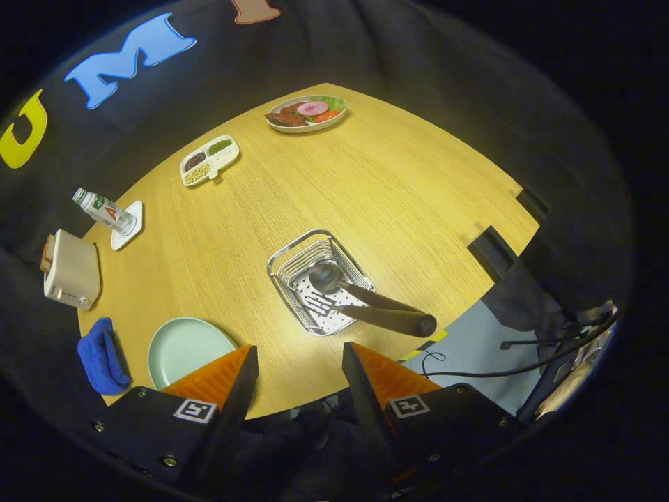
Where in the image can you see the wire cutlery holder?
[331, 323]

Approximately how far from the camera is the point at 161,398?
4.8 centimetres

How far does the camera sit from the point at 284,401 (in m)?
0.228

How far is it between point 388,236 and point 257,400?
0.324 metres

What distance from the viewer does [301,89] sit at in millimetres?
551

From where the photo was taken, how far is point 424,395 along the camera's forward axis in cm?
7.0

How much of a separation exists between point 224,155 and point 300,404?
0.551 metres

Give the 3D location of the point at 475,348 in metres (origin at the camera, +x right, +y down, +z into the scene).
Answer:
(0.714, 0.524, 0.824)

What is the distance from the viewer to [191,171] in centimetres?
40.2

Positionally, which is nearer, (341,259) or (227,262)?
(341,259)

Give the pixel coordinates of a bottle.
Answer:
(104, 210)

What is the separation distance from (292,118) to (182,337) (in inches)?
21.85

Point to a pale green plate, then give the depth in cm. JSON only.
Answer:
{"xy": [185, 348], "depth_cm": 25.8}

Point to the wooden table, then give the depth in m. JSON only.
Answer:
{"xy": [392, 188], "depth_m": 0.343}

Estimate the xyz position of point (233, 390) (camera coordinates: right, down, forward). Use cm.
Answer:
(-4.4, 7.6, 7.7)

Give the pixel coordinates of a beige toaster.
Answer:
(72,269)

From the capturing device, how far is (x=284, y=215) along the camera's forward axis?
343mm

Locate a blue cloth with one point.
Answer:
(101,359)

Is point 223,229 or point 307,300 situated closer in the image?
point 307,300

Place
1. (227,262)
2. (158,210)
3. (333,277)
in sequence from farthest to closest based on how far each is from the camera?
(158,210)
(227,262)
(333,277)

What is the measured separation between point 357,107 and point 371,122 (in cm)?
9.5

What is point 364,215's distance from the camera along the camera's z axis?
1.076ft

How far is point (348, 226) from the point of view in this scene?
323 mm
